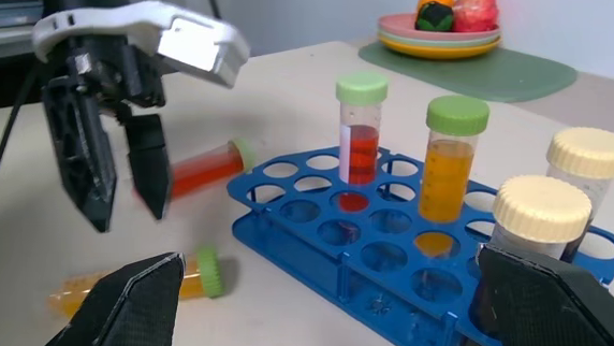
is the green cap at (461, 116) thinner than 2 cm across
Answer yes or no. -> No
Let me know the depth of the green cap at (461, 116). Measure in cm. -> About 22.9 cm
